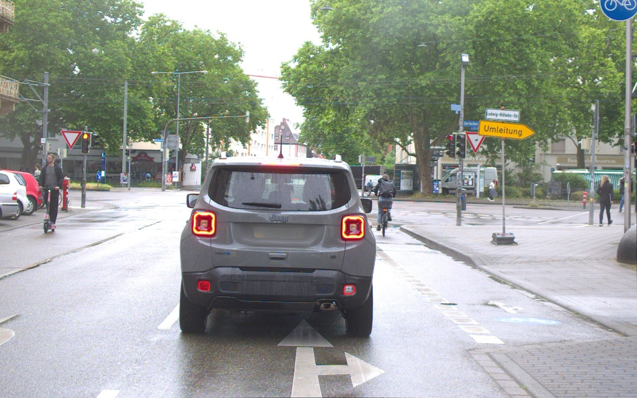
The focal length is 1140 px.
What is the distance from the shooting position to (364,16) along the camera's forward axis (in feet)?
261

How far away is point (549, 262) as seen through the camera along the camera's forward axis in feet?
66.1

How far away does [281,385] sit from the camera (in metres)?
8.21

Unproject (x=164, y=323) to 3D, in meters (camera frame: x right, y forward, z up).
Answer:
(-1.53, 11.43, -1.28)

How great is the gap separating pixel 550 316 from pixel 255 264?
4764 millimetres

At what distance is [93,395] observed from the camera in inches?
310

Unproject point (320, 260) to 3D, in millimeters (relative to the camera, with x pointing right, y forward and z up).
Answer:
(33, 9850, -568)

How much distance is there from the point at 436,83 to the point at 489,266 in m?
59.6

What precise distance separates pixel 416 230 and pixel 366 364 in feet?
78.1

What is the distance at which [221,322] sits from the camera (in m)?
9.85

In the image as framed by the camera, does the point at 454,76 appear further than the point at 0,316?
Yes

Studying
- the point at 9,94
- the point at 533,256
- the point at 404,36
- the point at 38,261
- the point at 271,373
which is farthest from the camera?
the point at 404,36

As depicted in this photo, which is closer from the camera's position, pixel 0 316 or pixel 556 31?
pixel 0 316

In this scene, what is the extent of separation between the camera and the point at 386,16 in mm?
78632

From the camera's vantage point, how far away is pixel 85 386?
26.5ft

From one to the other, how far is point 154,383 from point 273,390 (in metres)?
0.86

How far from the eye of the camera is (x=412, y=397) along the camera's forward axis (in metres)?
7.96

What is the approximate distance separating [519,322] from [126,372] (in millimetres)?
5126

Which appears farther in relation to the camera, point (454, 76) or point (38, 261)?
point (454, 76)

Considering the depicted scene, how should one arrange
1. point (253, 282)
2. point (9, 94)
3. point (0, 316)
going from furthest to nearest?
point (9, 94)
point (0, 316)
point (253, 282)

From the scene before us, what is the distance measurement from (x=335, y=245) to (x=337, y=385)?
182 centimetres

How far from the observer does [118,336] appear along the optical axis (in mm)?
10248

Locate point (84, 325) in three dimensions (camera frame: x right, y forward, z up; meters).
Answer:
(-2.27, 11.16, -1.27)
